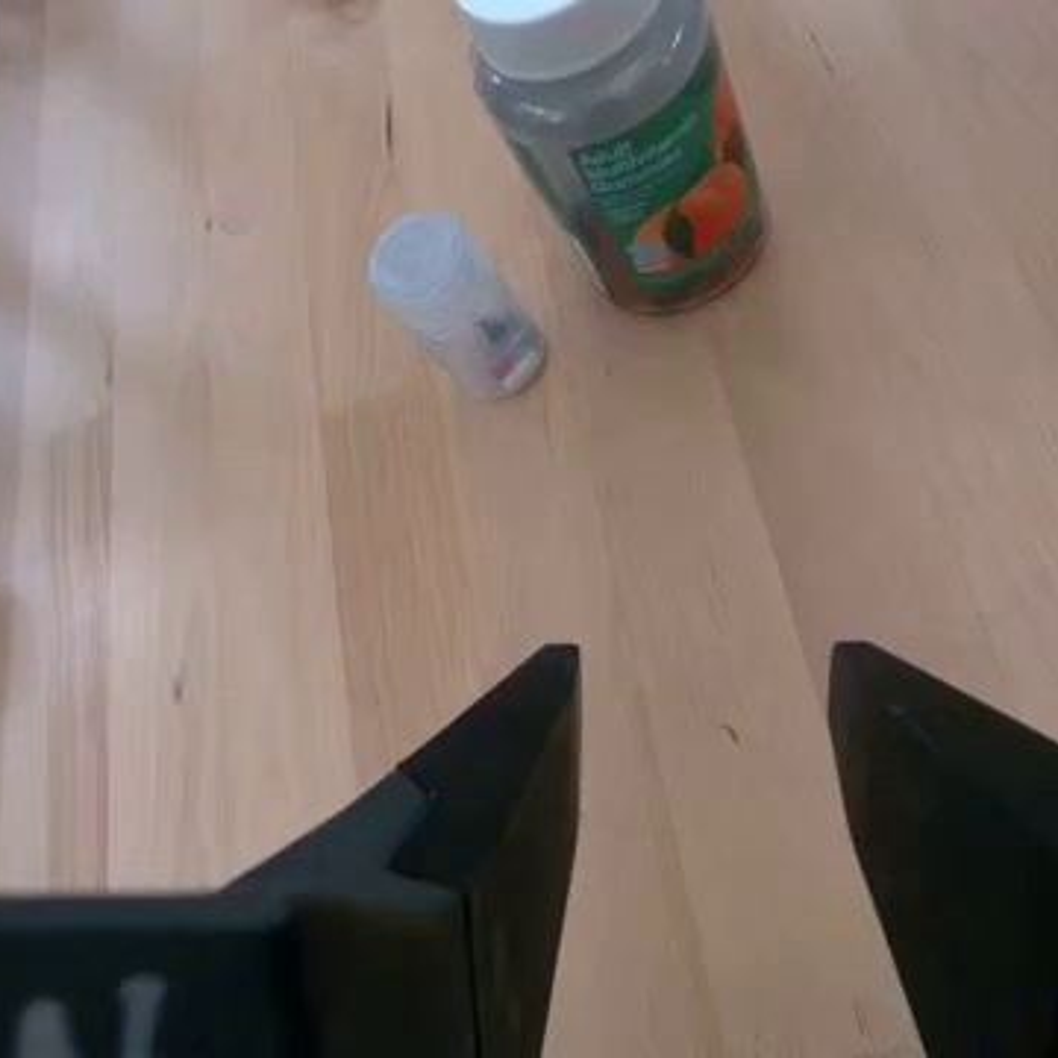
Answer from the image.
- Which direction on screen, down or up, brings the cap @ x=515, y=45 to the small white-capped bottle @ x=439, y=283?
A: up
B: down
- B
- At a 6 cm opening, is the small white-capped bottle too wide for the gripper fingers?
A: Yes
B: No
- B
